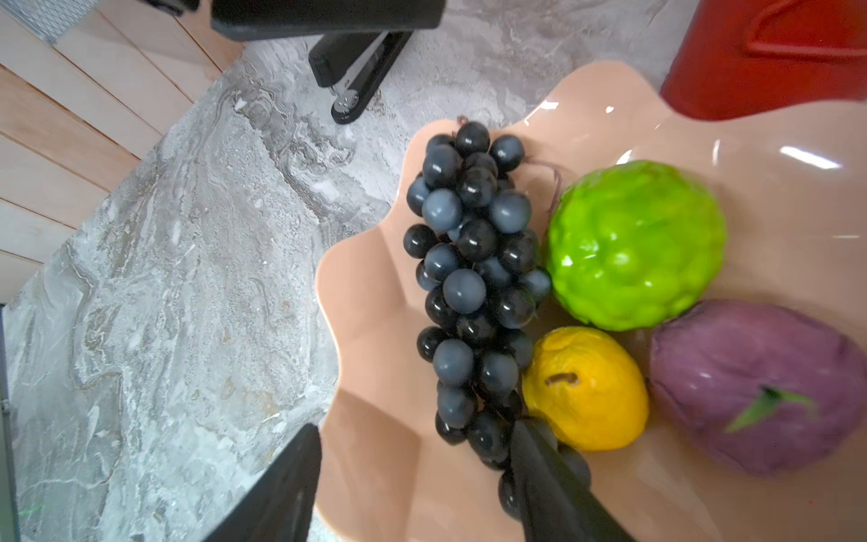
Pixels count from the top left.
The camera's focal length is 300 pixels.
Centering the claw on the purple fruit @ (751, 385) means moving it 4.3 inches to the right and 0.5 inches up.
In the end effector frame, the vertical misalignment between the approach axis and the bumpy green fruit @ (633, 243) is 1.7 inches up.
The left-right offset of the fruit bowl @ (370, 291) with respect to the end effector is 0.9 inches to the left.
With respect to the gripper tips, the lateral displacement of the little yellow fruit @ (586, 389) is 2.7 inches to the right.
